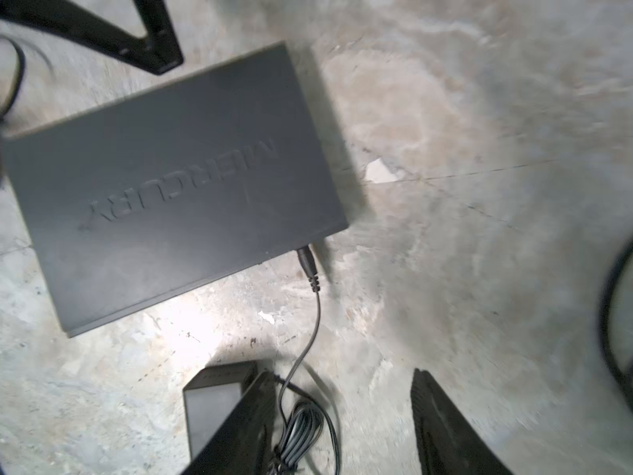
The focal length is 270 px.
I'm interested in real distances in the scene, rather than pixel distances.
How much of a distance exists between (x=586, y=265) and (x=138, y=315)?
294 millimetres

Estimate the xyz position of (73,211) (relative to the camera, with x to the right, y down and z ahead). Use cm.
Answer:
(-12.8, -1.3, 15.5)

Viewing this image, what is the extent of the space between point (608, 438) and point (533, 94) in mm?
225

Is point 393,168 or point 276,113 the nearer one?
point 276,113

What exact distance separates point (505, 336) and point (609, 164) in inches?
5.17

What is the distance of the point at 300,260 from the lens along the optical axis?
0.153m

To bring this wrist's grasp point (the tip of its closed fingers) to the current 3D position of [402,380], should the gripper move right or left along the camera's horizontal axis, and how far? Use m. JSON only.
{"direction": "right", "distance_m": 0.047}

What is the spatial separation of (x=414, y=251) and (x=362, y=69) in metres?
0.116

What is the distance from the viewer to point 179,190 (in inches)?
5.96

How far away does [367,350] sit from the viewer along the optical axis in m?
0.171

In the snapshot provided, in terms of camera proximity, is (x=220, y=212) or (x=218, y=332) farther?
(x=218, y=332)

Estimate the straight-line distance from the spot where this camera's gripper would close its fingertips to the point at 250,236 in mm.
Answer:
86

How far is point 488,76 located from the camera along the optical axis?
16.5 centimetres

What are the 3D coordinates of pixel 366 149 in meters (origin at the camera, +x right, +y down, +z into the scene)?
(0.033, -0.053, 0.170)

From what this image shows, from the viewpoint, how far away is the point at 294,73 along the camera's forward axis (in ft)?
0.482

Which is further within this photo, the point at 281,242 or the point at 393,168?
the point at 393,168

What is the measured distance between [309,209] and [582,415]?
223 mm

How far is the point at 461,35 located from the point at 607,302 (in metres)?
0.194

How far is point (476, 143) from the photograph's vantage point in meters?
0.166

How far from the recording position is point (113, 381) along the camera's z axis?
7.10 inches

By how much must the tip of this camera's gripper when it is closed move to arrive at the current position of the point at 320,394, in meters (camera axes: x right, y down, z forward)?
(-0.005, 0.045, 0.078)

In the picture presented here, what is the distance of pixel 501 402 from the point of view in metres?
0.167

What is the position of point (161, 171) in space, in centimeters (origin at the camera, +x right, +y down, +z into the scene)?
(-8.2, -3.3, 15.2)

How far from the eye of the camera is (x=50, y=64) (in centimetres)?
18.1

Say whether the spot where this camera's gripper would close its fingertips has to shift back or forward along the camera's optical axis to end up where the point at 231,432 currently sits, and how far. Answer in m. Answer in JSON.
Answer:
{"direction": "back", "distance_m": 0.026}
